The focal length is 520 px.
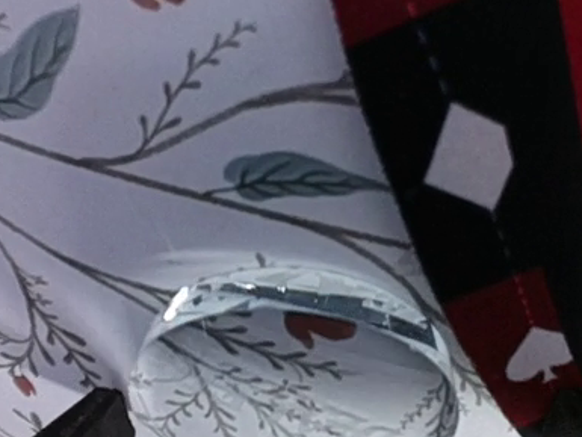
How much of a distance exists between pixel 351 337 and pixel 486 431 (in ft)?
0.14

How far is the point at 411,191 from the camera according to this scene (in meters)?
0.07

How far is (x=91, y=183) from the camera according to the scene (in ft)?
0.25

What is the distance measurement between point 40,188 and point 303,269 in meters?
0.04

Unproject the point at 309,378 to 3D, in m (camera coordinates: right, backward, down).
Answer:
(0.003, -0.093, 0.030)

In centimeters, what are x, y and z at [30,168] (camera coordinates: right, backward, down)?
(-4.2, -7.5, -0.7)

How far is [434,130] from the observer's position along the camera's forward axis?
63 millimetres

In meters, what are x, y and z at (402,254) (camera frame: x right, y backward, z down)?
(0.017, -0.076, 0.006)

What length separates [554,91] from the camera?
58 mm

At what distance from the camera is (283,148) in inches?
2.69

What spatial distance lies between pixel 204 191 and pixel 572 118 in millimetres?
52

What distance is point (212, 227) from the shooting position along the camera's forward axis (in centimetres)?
7.7

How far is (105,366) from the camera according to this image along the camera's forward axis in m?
0.10

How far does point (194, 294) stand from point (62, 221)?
0.082 feet

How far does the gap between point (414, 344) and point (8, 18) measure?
0.265 ft

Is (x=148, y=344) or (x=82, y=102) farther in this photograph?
(x=148, y=344)

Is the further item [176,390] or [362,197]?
[176,390]

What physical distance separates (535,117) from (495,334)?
3.9 centimetres

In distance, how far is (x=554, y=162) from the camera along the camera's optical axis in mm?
64

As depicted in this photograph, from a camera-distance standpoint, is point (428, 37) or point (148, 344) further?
point (148, 344)

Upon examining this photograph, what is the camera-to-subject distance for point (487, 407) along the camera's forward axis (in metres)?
0.09
